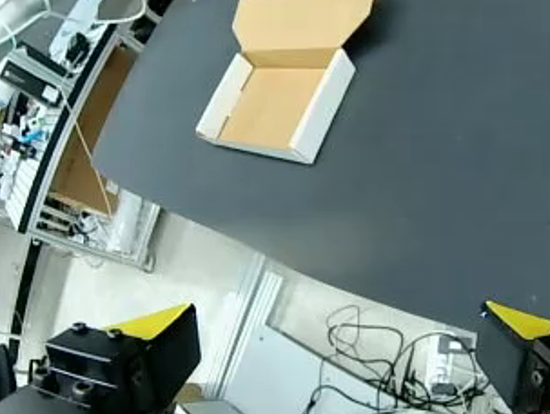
Out of the box at pixel (285, 57) and the spot at (367, 173), which is closer in?
Answer: the spot at (367, 173)
the depth at the spot at (227, 46)?
Answer: 66.1cm
Which object, the spot at (342, 376) or the spot at (369, 197), has more distance to the camera?
Answer: the spot at (342, 376)
What is the distance between the camera and the spot at (432, 160)?
Answer: 35.3cm
